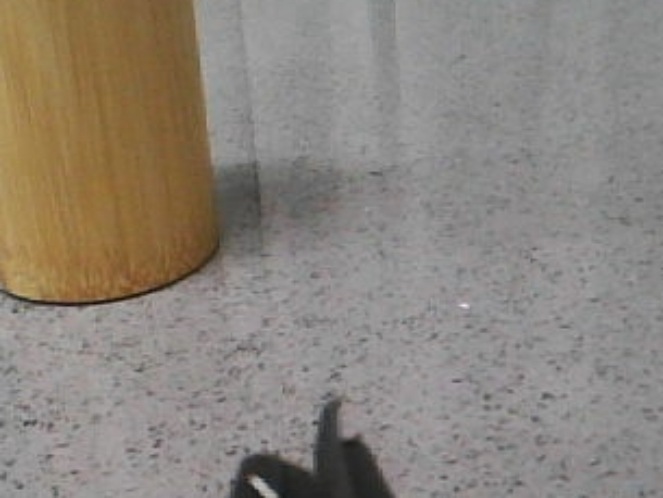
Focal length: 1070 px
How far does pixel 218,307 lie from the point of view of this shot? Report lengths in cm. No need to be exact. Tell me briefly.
Pixel 218,307 lies at roughly 33 cm from the camera.
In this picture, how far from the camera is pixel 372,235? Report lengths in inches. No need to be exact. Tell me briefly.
Pixel 372,235 sits 15 in from the camera.
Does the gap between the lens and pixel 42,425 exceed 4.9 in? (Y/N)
Y
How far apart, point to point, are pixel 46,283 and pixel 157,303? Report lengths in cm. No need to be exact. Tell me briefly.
Measured in 3D, the distance from pixel 46,283 to pixel 157,303 is 4 cm.
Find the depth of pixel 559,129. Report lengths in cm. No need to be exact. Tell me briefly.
The distance between the lens and pixel 559,129 is 45 cm.
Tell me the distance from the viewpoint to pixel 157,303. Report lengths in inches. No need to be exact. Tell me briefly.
The z-distance from the camera to pixel 157,303 is 13 in.
